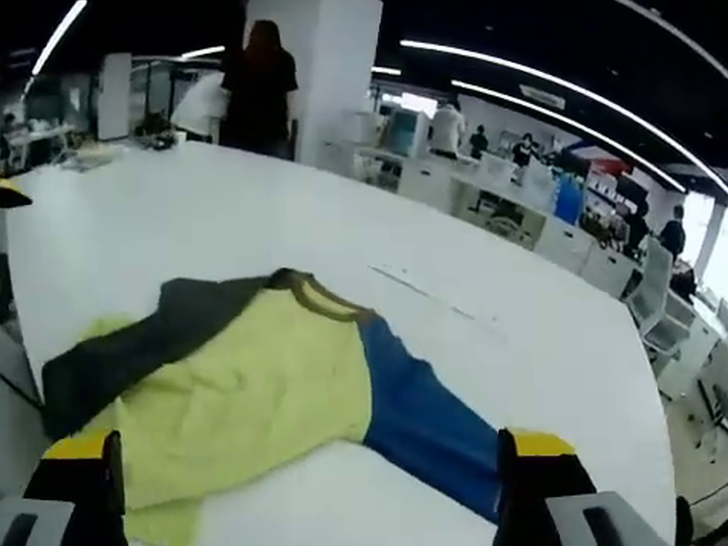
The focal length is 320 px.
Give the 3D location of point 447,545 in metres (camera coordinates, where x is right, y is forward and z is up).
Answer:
(0.087, 0.204, -0.234)

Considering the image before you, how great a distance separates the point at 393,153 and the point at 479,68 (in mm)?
4382

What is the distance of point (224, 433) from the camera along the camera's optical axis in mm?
250

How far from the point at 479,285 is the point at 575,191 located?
2023 mm

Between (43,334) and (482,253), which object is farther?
(482,253)

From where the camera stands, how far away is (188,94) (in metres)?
2.028

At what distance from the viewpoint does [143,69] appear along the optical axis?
4.531 meters

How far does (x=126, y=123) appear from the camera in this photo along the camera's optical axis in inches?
191.79

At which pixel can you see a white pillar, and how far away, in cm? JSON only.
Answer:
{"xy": [331, 55], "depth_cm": 260.1}

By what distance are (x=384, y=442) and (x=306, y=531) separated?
120 millimetres

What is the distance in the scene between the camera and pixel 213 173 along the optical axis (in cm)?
103.9

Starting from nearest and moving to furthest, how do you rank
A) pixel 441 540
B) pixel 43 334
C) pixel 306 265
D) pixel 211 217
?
1. pixel 441 540
2. pixel 43 334
3. pixel 306 265
4. pixel 211 217

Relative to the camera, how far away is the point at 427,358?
42.9 cm

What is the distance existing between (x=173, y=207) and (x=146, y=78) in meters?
6.810

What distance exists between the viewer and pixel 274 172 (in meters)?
1.183

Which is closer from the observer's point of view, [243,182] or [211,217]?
[211,217]

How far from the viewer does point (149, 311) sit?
371 millimetres

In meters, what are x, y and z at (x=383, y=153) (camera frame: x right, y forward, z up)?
(0.177, 2.498, 0.959)
